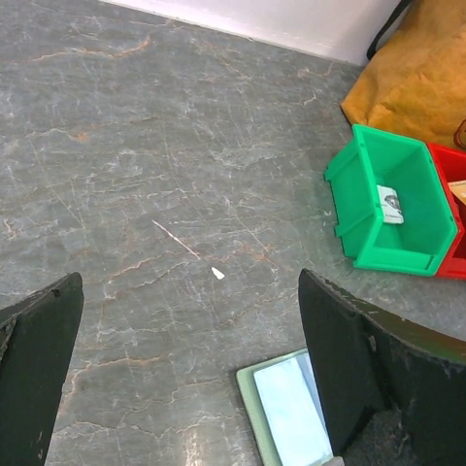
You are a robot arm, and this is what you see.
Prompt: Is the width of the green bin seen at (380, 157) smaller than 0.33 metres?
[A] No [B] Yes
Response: B

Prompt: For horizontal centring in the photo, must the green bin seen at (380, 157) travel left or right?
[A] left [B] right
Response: A

